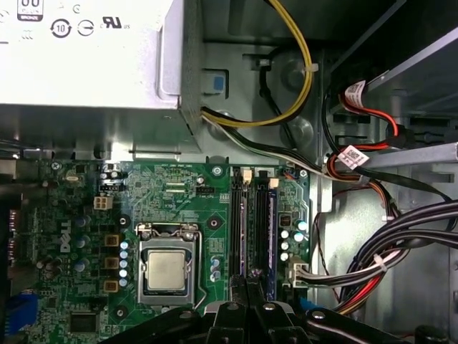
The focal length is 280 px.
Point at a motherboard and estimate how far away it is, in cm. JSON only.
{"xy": [136, 240], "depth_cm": 23.4}
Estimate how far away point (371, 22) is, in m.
0.204
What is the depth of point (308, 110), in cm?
25.6
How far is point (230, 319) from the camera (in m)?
0.095
